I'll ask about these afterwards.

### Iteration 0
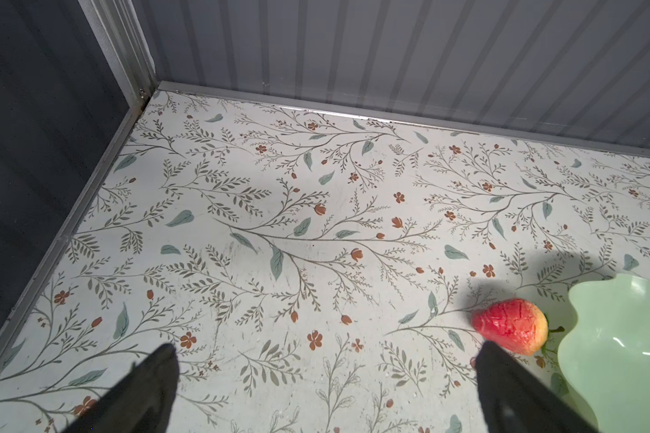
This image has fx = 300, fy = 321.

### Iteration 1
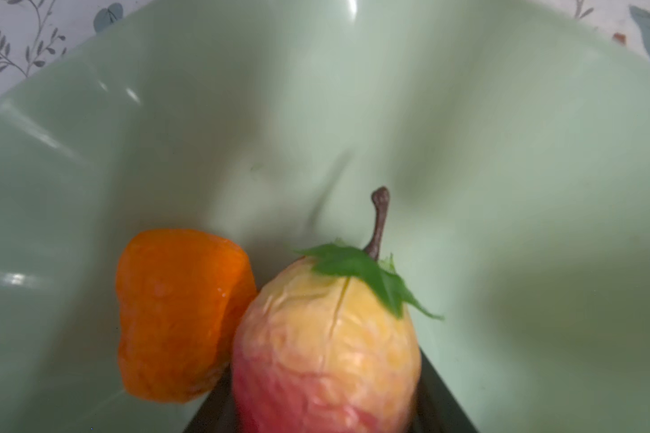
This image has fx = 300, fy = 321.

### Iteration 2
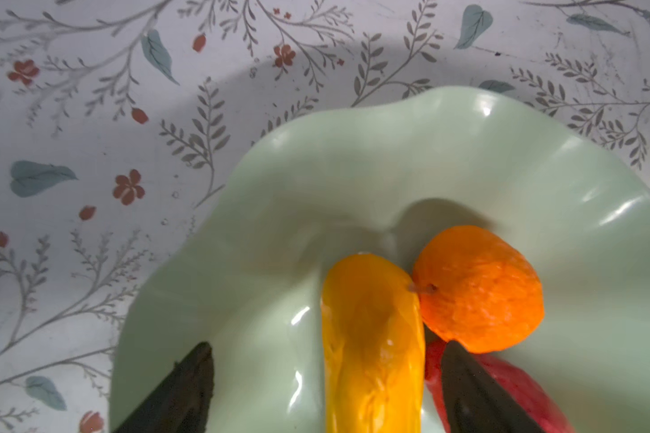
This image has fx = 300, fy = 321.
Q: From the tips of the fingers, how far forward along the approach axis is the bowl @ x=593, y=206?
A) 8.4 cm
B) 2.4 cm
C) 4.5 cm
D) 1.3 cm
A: C) 4.5 cm
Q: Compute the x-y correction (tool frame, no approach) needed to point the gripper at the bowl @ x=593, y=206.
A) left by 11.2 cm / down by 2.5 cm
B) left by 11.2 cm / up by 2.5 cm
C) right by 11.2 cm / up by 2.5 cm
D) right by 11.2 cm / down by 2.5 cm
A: C) right by 11.2 cm / up by 2.5 cm
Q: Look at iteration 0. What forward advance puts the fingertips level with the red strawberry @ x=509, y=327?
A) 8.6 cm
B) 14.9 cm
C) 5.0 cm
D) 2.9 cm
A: B) 14.9 cm
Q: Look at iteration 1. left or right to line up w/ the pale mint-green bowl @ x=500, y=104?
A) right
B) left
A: A) right
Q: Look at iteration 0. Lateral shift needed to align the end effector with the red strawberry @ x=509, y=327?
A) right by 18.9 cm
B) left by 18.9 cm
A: A) right by 18.9 cm
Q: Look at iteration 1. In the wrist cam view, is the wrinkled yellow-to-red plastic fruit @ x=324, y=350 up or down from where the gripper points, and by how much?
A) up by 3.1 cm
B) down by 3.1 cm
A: A) up by 3.1 cm
